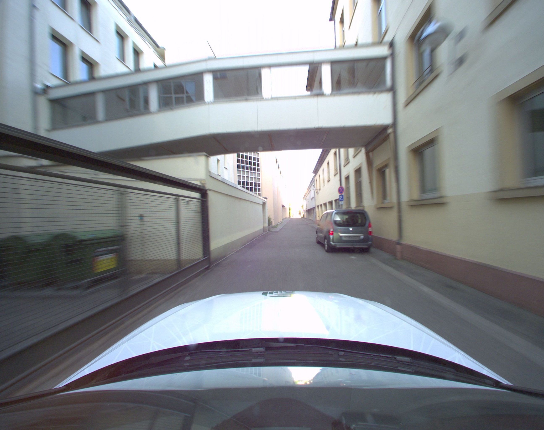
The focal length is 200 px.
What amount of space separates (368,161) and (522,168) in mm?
5997

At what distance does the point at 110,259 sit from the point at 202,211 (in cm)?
275

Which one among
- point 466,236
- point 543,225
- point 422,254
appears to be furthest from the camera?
point 422,254

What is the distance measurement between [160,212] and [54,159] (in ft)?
13.8

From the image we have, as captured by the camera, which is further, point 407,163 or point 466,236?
point 407,163

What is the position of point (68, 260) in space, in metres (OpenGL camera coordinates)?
(-5.04, -1.13, -4.96)

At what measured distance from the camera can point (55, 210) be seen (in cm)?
673

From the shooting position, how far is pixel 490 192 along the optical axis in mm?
3513

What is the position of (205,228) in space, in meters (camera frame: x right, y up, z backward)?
(-2.07, -0.45, -6.03)

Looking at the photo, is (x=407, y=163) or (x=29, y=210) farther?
(x=29, y=210)

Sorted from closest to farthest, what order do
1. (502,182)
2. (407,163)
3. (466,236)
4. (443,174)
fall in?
(502,182) → (466,236) → (443,174) → (407,163)

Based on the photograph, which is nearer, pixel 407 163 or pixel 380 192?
pixel 407 163

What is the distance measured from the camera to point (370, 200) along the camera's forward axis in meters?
9.45

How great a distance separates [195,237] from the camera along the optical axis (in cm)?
619

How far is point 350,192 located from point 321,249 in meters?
5.42

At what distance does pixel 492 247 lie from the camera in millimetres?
3625

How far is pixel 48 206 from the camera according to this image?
6.75 m

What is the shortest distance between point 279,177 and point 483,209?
1405 inches

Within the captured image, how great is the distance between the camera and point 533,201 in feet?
9.74

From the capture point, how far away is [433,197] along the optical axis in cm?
500

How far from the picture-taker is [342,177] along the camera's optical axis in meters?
14.8

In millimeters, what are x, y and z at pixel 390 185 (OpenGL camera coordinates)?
(4114, 1004, -7303)

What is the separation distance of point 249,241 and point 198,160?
636 centimetres
